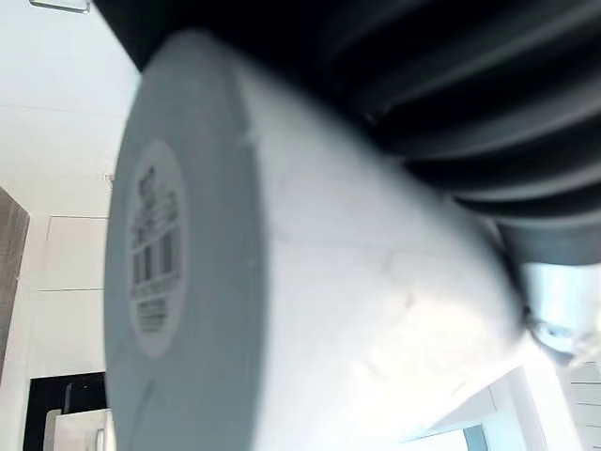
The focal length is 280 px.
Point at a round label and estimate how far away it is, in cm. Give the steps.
Position in the image: (157, 207)
Opposite edges: (157, 141), (157, 356)
Apparent span = 356 - 141 = 215 px
Real span: about 4.9 cm
Depth = focal length * real span / apparent span = 280 * 4.9 / 215 = 6.4 cm
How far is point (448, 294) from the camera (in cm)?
6.0
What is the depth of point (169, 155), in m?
0.06
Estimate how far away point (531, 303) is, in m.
0.07
